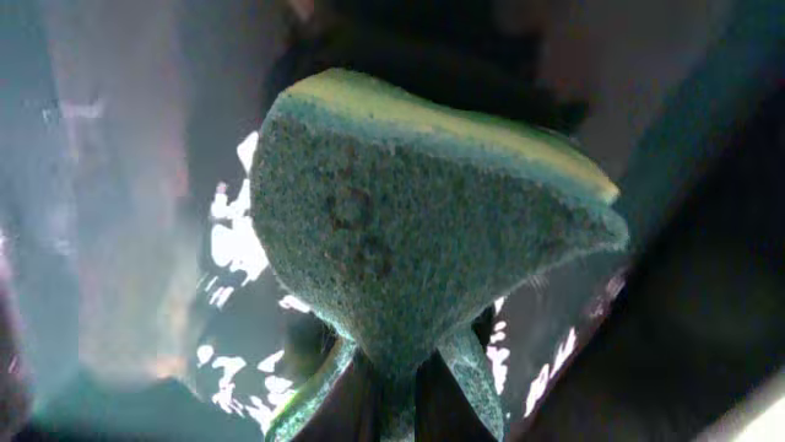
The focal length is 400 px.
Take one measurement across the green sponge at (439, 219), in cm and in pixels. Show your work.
Actual size ≈ 5.7 cm
Endpoints: (345, 70), (491, 301)
Apparent size = sqrt((491 - 345)^2 + (301 - 70)^2) = 273 px
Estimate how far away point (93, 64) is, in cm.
8.9
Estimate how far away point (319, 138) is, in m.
0.071
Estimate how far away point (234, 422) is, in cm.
15.3
